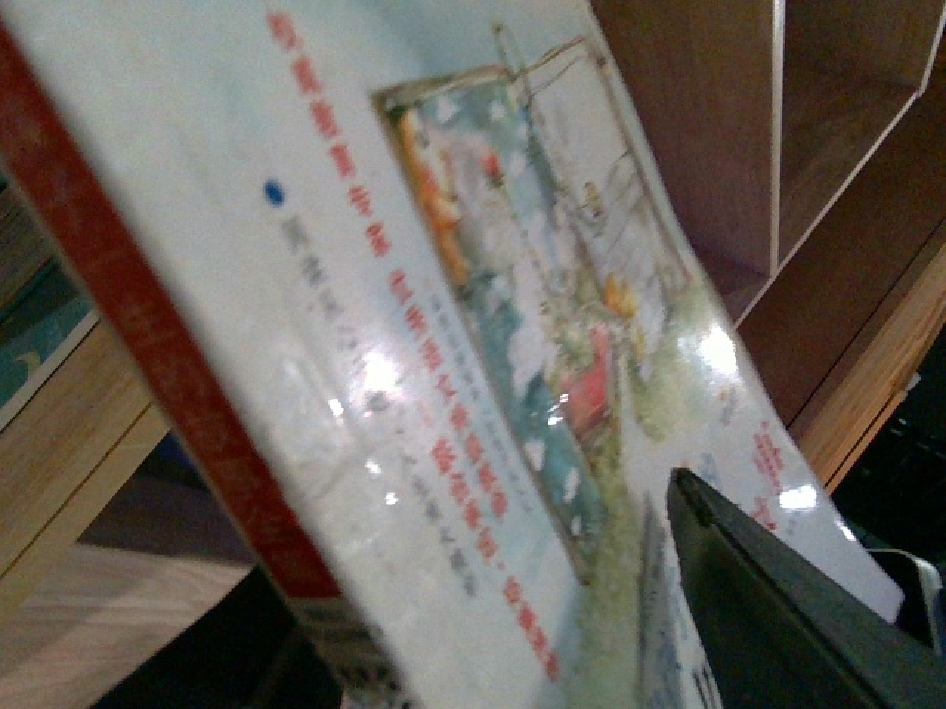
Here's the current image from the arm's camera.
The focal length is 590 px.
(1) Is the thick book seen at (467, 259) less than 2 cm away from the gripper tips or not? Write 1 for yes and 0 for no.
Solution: 0
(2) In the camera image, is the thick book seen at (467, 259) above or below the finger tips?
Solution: above
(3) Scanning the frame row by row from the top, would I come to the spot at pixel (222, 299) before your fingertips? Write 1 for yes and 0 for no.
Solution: 1
